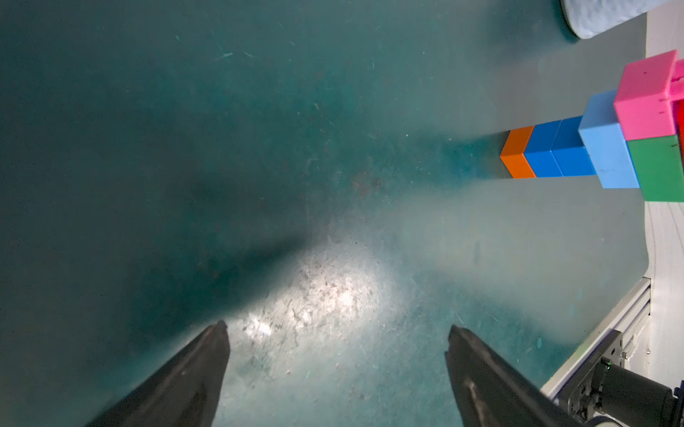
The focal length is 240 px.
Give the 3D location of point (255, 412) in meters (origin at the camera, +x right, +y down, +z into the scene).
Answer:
(-0.043, 0.099, 0.124)

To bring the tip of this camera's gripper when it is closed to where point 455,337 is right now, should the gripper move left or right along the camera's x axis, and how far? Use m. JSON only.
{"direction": "right", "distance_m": 0.045}

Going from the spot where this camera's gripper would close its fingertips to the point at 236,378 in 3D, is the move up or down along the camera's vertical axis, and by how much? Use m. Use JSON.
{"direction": "down", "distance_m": 0.029}

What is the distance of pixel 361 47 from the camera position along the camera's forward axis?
0.145m

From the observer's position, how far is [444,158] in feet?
0.599

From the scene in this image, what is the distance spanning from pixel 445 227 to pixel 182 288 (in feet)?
0.570

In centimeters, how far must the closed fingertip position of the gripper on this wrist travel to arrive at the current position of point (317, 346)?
5.2

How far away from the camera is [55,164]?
0.286 feet

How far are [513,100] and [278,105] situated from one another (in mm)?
224

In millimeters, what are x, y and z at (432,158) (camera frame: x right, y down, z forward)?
(69, -34, 177)

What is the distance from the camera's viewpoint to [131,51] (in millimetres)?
96

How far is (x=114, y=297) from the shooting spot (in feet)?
0.317

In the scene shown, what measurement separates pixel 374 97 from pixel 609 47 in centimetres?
41.8

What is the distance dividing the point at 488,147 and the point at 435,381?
0.187 metres

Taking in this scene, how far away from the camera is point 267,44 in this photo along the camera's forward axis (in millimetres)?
120

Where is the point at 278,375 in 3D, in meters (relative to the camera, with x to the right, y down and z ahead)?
(-0.033, 0.085, 0.129)

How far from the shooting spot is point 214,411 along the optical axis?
0.278 feet

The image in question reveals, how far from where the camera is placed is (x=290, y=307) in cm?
13.1

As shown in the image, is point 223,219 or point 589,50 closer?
point 223,219

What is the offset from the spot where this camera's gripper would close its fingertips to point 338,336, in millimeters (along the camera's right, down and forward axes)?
(-1, 23, 50)

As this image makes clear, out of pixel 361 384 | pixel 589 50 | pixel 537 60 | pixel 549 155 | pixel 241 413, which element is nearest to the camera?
pixel 241 413

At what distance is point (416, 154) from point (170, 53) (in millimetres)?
146

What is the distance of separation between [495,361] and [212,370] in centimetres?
9.3

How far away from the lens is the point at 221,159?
4.42 inches

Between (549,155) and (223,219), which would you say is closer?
(223,219)

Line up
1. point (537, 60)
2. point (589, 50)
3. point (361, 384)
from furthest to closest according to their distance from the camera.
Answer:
point (589, 50), point (537, 60), point (361, 384)
